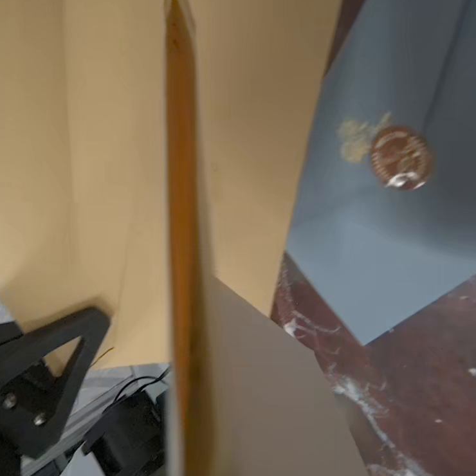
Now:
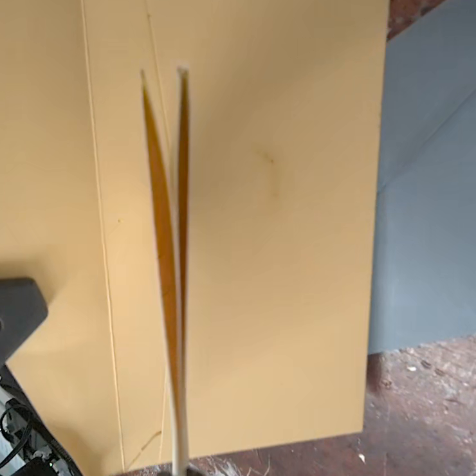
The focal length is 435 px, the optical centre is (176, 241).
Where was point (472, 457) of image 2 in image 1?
out of view
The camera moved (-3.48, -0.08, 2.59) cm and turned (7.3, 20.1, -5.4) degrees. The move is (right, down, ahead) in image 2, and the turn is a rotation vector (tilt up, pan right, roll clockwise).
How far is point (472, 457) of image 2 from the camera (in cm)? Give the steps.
Match in image 1: out of view, so can't triangulate
Estimated depth ≈ 18.7 cm
